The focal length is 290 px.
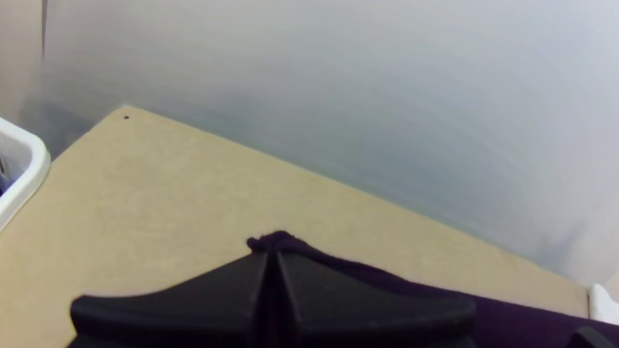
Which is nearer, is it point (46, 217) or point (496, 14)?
point (46, 217)

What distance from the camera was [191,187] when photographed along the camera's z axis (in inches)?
10.08

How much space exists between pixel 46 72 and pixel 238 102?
50.0cm

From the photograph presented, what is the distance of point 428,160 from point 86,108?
0.669 meters

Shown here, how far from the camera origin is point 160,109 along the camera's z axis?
45.4 centimetres

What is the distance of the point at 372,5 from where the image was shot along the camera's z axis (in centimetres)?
33.2

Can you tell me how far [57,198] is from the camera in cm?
18.3

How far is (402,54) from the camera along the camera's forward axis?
364 mm

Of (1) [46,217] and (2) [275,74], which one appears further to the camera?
(2) [275,74]

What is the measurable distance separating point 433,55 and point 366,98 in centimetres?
12.0

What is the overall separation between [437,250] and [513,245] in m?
0.383

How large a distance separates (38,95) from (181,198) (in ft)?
2.079

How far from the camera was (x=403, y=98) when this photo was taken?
40.0cm

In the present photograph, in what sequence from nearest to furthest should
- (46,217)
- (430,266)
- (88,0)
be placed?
1. (46,217)
2. (430,266)
3. (88,0)

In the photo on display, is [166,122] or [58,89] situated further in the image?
[58,89]

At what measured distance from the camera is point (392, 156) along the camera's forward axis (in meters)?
0.455

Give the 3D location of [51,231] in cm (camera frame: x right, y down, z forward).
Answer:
(-20.3, 4.6, 16.0)

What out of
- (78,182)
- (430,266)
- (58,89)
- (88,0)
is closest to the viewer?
(78,182)

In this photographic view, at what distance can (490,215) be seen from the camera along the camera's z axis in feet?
1.619

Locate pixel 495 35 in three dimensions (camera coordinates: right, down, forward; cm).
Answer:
(27.3, -19.5, 32.0)

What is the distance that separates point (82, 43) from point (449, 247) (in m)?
0.700

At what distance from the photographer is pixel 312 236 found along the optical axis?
267 millimetres

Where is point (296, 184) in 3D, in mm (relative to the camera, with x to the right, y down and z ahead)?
(-14, 11, 314)
